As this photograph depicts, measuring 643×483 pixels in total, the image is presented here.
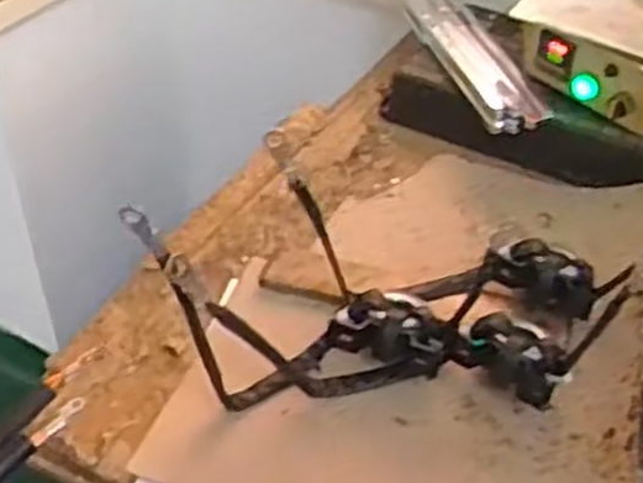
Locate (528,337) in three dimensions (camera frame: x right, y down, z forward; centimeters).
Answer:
(18.0, 8.3, 76.6)

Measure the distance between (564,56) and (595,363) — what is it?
1.287 ft

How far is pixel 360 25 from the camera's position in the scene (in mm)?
1464

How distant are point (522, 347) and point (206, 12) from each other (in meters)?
1.01

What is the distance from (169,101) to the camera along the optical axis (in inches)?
65.69

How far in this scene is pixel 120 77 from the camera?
5.443 ft

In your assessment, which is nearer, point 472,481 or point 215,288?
point 472,481

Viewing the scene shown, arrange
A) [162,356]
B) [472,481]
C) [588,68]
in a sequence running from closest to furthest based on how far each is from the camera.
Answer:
[472,481] < [162,356] < [588,68]

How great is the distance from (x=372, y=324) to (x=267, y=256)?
7.26 inches

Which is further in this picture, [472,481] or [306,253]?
[306,253]

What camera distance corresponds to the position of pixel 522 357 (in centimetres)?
76.1

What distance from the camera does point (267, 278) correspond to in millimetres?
895

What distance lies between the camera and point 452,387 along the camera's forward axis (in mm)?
800

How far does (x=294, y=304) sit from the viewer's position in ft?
2.92

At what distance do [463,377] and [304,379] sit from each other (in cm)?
14.2

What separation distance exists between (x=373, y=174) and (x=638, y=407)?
1.421 feet

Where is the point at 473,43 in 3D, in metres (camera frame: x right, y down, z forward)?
(0.193, -0.251, 1.108)

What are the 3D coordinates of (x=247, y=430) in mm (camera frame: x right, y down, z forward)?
(-61, 161, 793)

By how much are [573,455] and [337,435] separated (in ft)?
0.65

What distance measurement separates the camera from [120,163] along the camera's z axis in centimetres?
173.1

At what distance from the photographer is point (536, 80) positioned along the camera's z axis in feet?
3.48

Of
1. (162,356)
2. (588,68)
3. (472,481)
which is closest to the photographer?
(472,481)

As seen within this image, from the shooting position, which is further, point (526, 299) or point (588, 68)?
point (588, 68)
